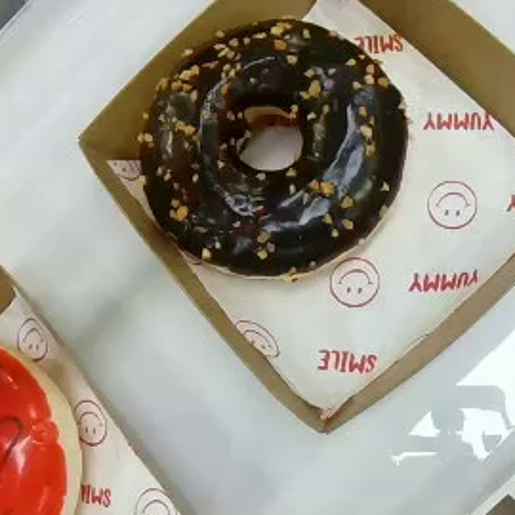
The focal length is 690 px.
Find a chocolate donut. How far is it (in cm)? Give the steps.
Position in the image: (250, 220)
Opposite edges: (225, 267), (322, 26)
Size in pixels = sqrt((322 - 225)**2 + (267 - 26)**2) = 260 px
Actual size ~ 9.0 cm
Distance from the camera = focal length * actual size / size in pixels = 690 * 9.0 / 260 = 23.9 cm
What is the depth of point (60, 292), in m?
0.266
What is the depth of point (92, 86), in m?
0.281
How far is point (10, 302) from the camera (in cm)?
26.8
